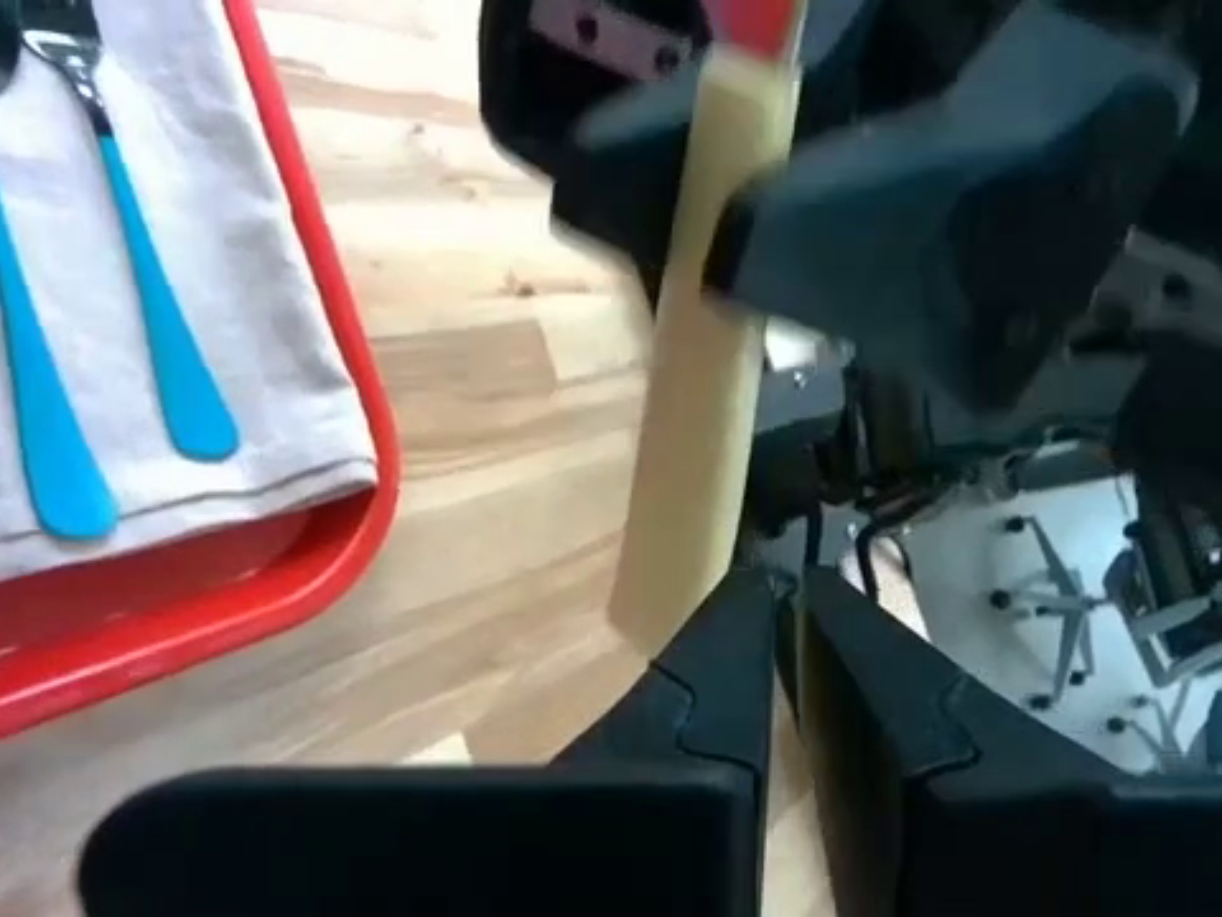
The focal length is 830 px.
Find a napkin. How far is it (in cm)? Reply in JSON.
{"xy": [199, 164], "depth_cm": 29.4}
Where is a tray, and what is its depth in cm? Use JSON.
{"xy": [26, 648], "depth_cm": 23.1}
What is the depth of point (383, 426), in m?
0.318
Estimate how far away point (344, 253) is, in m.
0.344
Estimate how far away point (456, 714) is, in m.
0.330
